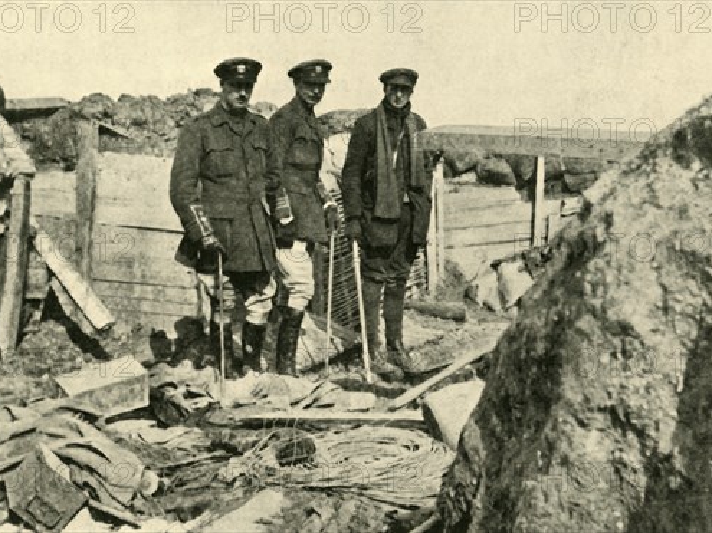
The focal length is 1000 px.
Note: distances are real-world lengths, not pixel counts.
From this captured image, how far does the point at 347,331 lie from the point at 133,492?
3892 millimetres

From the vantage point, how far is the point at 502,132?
18.6 ft

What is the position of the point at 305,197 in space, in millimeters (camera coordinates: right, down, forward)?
(-385, -528, 7618)

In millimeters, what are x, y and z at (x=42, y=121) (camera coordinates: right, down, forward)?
(-3030, -1404, 9651)

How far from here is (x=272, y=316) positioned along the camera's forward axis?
8.99 meters

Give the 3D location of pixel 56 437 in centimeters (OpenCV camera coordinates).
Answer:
(-163, 93, 544)

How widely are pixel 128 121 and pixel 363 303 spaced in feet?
12.2

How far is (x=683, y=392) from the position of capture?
2.71 metres

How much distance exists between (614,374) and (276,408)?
376cm

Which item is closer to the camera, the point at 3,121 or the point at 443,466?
the point at 443,466

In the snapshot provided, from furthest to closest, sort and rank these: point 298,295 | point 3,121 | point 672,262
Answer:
point 3,121 > point 298,295 > point 672,262

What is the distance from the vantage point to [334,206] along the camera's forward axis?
7838 millimetres

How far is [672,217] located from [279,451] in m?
3.20

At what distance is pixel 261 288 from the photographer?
7418 millimetres

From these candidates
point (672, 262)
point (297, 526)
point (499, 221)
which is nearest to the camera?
point (672, 262)

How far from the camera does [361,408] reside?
21.4 feet

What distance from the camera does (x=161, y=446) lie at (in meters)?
5.86

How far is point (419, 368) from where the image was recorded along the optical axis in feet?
25.4

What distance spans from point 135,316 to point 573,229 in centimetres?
681

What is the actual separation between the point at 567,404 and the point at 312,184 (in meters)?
5.10

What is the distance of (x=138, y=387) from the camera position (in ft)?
20.8

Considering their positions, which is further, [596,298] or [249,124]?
[249,124]

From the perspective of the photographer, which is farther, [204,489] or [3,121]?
[3,121]
